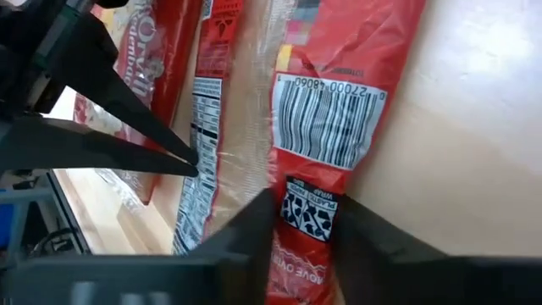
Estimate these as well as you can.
To fit around the barcode @ column 326, row 109, the fingers should spread 0.034 metres.
